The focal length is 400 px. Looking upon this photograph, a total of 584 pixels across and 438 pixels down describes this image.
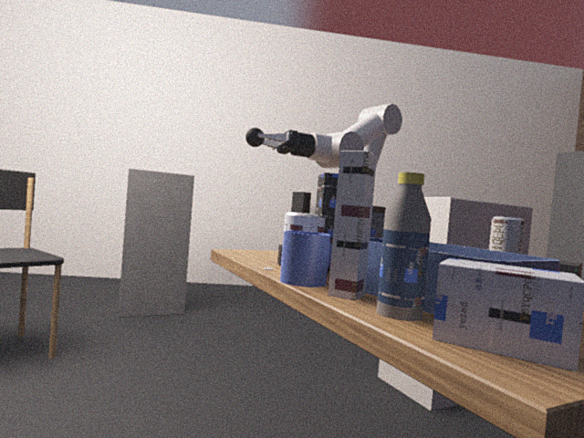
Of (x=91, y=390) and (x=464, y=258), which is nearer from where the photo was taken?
(x=464, y=258)

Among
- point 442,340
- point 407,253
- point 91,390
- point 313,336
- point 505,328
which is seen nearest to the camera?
point 505,328

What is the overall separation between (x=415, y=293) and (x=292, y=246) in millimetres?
214

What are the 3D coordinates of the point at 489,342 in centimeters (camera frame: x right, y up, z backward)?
(18.2, -11.4, -36.7)

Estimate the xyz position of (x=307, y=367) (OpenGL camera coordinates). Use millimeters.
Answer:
(79, -732, -1963)

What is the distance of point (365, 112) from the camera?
1104 mm

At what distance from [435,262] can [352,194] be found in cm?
13.8

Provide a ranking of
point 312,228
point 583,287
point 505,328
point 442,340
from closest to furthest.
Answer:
point 583,287 < point 505,328 < point 442,340 < point 312,228

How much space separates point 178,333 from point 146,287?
447mm

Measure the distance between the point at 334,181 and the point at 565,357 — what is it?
0.491 meters

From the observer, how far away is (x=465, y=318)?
1.236 ft

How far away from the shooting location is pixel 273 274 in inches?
27.51

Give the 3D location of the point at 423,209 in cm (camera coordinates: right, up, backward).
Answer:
(15.3, 1.1, -46.0)

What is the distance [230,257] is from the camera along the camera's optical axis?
34.08 inches

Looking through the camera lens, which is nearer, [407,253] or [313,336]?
[407,253]

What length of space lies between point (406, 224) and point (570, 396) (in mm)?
220

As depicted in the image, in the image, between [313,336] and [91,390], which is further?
[313,336]

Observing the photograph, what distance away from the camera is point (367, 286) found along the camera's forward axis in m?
0.598

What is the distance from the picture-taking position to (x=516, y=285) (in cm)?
35.7

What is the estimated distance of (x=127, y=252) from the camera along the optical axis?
2.504 metres

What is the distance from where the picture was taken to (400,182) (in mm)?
475

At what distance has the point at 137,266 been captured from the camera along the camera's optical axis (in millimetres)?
2536

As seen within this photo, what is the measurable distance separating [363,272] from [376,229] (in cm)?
28.8
